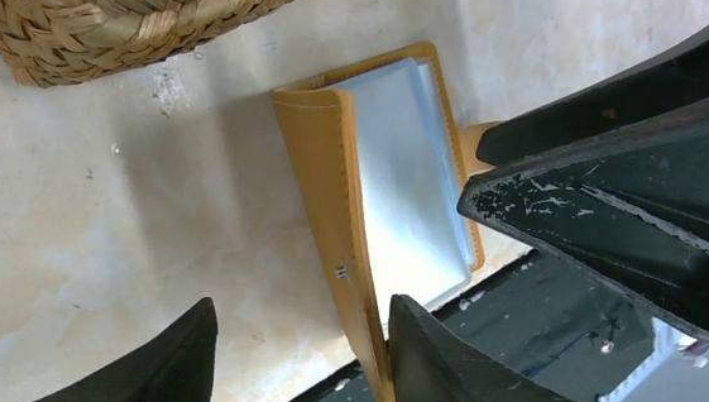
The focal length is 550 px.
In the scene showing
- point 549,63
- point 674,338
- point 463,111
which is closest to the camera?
point 463,111

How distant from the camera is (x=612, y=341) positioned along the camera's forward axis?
13.41 inches

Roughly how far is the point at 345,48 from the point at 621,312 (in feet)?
0.812

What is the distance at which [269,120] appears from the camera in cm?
19.7

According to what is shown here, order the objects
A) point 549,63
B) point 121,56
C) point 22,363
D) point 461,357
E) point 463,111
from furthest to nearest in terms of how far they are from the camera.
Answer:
point 549,63
point 463,111
point 22,363
point 121,56
point 461,357

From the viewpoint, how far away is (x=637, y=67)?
19.5 cm

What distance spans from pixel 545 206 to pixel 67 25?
135 mm

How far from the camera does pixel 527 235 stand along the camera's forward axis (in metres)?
0.175

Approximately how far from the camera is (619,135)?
15.3 cm

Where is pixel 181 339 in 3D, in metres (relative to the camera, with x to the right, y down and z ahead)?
(-0.035, 0.028, 0.105)

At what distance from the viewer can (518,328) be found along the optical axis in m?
0.295

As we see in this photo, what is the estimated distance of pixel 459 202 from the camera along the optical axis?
18.0cm

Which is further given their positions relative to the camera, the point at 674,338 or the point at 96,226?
the point at 674,338

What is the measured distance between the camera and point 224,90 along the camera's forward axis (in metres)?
0.186

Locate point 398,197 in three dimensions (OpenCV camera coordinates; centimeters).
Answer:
(1.8, -0.1, 23.6)

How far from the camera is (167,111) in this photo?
175 mm

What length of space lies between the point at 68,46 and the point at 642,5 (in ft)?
1.092

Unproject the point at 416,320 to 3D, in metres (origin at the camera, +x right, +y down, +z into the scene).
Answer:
(0.013, 0.027, 0.121)

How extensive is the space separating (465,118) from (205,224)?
0.134 meters

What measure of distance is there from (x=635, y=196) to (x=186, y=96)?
0.139 metres

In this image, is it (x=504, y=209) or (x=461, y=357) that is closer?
(x=461, y=357)

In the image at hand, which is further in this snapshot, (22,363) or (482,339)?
(482,339)

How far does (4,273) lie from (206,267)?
0.063 metres
